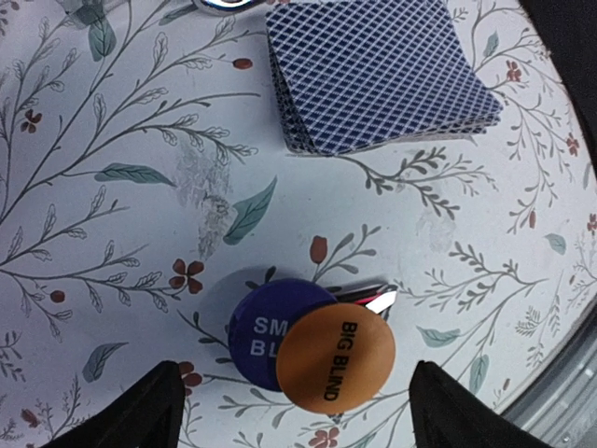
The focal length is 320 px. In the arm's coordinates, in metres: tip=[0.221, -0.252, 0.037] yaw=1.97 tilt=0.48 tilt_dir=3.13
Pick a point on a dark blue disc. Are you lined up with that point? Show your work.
Dark blue disc: pixel (264, 316)
Going straight down, the gripper lands at: (288, 360)
Offset right in the image: about -0.008 m
Offset up in the image: about 0.017 m
Image right, in the arm's axes = (cos(yaw), sin(yaw)) = (cos(1.97), sin(1.97)) = (-0.389, 0.921)
Image up, in the arm's axes = (-sin(yaw), cos(yaw)) = (-0.921, -0.389)
Move = offset right * image right + offset up * image up = -0.008 * (-0.389, 0.921) + 0.017 * (-0.921, -0.389) = (-0.013, -0.014) m
New position = tip + move = (0.221, -0.252) + (-0.013, -0.014) = (0.208, -0.266) m
Length of the move = sqrt((-0.013)^2 + (-0.014)^2) = 0.019 m
Lined up (within 0.02 m)? 0.019 < 0.02, so yes
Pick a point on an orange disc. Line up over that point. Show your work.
Orange disc: pixel (337, 355)
Going straight down, the gripper lands at: (288, 360)
Offset right in the image: about 0.019 m
Offset up in the image: about 0.001 m
Image right, in the arm's axes = (cos(yaw), sin(yaw)) = (cos(1.97), sin(1.97)) = (-0.389, 0.921)
Image up, in the arm's axes = (-sin(yaw), cos(yaw)) = (-0.921, -0.389)
Move = offset right * image right + offset up * image up = 0.019 * (-0.389, 0.921) + 0.001 * (-0.921, -0.389) = (-0.008, 0.017) m
New position = tip + move = (0.221, -0.252) + (-0.008, 0.017) = (0.213, -0.235) m
Length of the move = sqrt((-0.008)^2 + 0.017^2) = 0.019 m
Lined up before the move (within 0.02 m)? 0.019 < 0.02, so yes
